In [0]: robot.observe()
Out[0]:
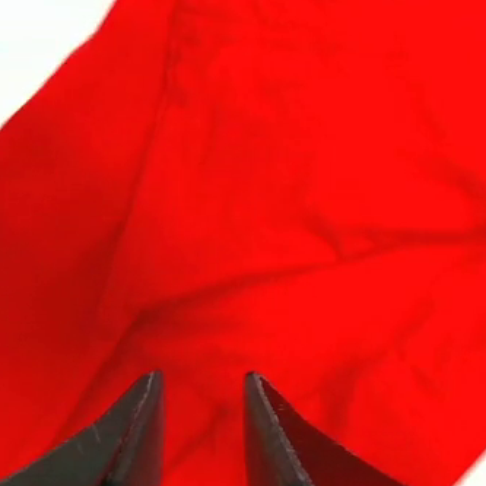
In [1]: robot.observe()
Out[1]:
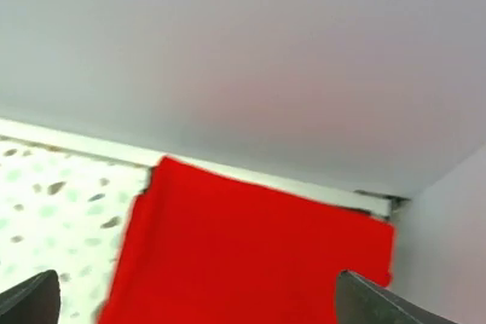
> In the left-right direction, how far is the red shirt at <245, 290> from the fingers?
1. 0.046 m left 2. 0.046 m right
2.
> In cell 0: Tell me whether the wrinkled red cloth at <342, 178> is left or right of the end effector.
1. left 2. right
2.
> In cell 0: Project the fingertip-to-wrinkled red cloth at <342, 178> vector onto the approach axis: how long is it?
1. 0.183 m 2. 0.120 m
2.
